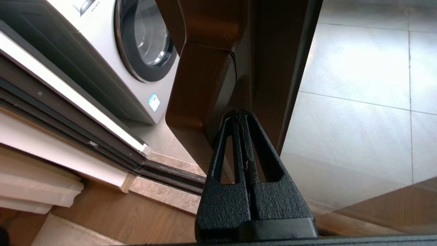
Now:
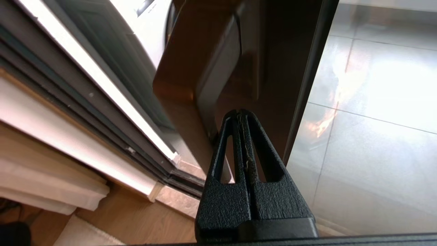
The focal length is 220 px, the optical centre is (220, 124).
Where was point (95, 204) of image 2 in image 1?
[70, 201]
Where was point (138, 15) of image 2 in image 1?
[81, 13]
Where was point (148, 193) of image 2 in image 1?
[120, 185]
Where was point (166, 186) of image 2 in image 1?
[137, 176]
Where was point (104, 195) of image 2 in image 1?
[79, 191]
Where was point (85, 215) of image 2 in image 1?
[61, 213]
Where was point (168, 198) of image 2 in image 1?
[140, 187]
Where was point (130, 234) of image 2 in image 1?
[107, 225]
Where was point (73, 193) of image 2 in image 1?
[45, 191]
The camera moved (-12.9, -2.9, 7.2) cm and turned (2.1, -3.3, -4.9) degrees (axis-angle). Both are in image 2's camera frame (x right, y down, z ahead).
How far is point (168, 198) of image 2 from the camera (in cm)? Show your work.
Same point in image 1: (140, 187)
Lens distortion: small
With the camera's turn undone = (140, 187) rotated by (-2.1, 3.3, 4.9) degrees = (148, 188)
Shift in x = 148 - 168 = -20 px
Pixels from centre = 148 - 220 = -72 px
Depth = (focal length · move right - pixels from centre · move ahead) / shift = (220 · (-12.9) - (-72) · 7.2) / (-20) = (-2838 - (-518.4)) / (-20) = -2319.6 / (-20) = 116.0 cm
